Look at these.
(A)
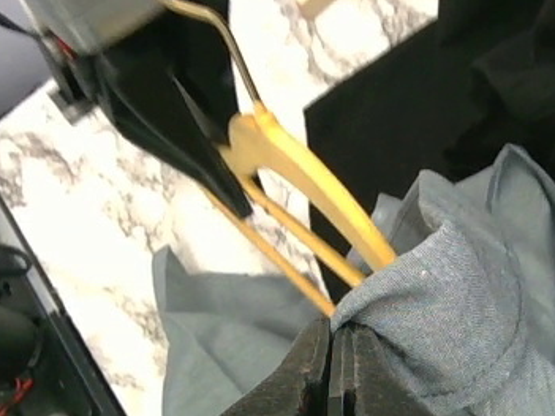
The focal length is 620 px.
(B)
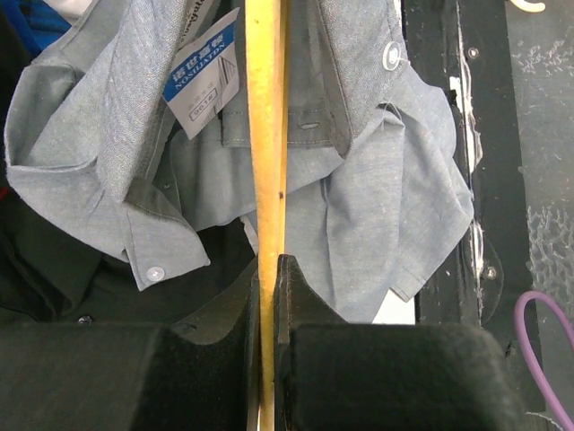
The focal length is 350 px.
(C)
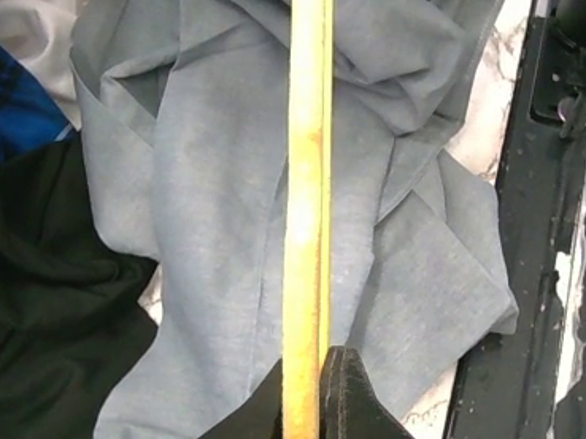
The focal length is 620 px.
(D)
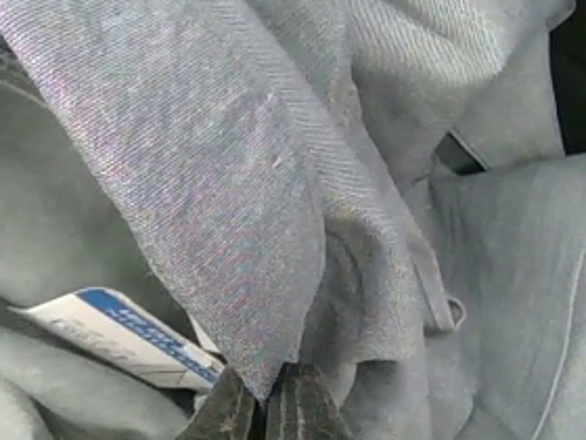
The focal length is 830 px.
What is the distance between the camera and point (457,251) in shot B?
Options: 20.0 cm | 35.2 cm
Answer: 35.2 cm
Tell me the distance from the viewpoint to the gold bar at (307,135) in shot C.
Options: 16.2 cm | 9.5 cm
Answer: 9.5 cm
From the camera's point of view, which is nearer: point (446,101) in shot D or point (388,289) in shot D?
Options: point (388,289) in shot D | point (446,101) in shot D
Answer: point (388,289) in shot D
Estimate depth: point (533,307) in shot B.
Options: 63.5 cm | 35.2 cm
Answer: 35.2 cm
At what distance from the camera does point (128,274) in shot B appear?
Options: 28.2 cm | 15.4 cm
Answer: 28.2 cm
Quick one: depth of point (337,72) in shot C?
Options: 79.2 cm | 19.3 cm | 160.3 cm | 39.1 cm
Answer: 39.1 cm
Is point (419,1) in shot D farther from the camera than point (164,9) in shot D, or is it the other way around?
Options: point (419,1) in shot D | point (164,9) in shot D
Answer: point (419,1) in shot D
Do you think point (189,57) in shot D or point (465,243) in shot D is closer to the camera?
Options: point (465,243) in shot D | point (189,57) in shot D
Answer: point (189,57) in shot D
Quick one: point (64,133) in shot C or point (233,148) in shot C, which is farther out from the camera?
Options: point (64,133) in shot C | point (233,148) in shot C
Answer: point (64,133) in shot C
